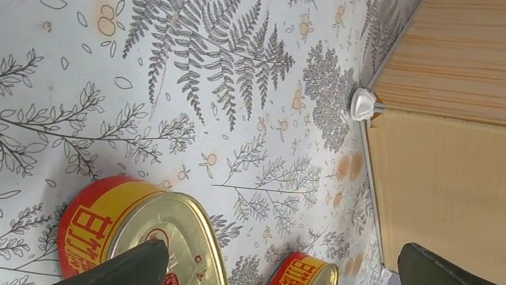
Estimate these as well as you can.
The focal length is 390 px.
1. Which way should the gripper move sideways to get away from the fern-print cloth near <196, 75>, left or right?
right
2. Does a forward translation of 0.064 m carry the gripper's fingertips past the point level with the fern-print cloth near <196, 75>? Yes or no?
No.
